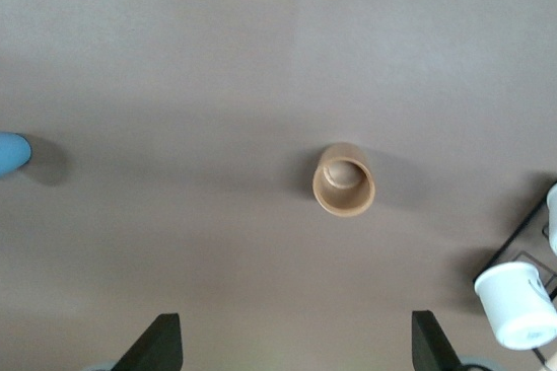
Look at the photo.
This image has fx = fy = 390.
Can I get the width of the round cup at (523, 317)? 3.4 inches.
